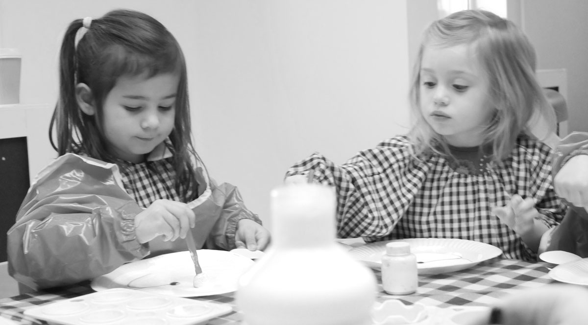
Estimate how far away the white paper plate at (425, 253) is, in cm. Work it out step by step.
Opposite edges: (350, 252), (502, 252)
Real span ~ 17.8 cm
Apparent span = 502 - 350 = 152 px
Focal length ~ 1320 px
Distance from the camera = focal length * real span / apparent span = 1320 * 17.8 / 152 = 154.6 cm
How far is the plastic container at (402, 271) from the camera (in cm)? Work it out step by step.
Opposite edges: (399, 241), (399, 295)
Real span ~ 5.7 cm
Apparent span = 295 - 241 = 54 px
Distance from the camera = focal length * real span / apparent span = 1320 * 5.7 / 54 = 139.3 cm
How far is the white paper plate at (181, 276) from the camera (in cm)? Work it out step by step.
Opposite edges: (91, 283), (249, 267)
Real span ~ 17.9 cm
Apparent span = sqrt((249 - 91)**2 + (283 - 267)**2) = 159 px
Distance from the camera = focal length * real span / apparent span = 1320 * 17.9 / 159 = 148.6 cm
